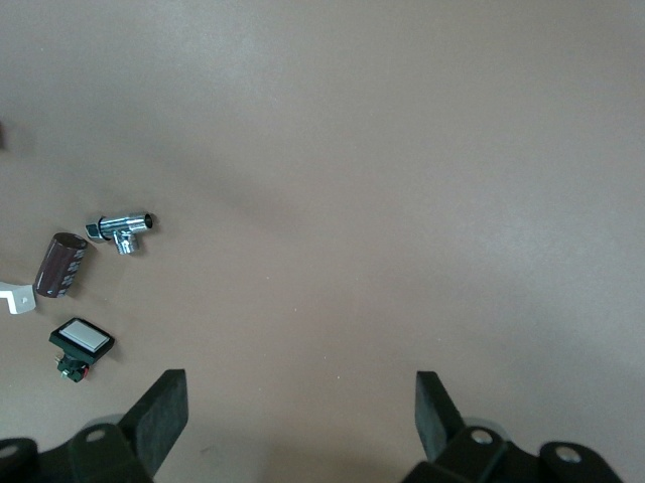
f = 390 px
remaining gripper advance to the chrome fitting at pixel (122, 228) = 21 centimetres
the chrome fitting at pixel (122, 228) left-right offset relative to the gripper = left by 18 centimetres
lateral correction for the brown cylinder at pixel (66, 251) = left by 24 centimetres
Wrist-cam up/down from the tool axis toward the chrome fitting at pixel (122, 228) = up
the brown cylinder at pixel (66, 251) z-depth = 37 centimetres
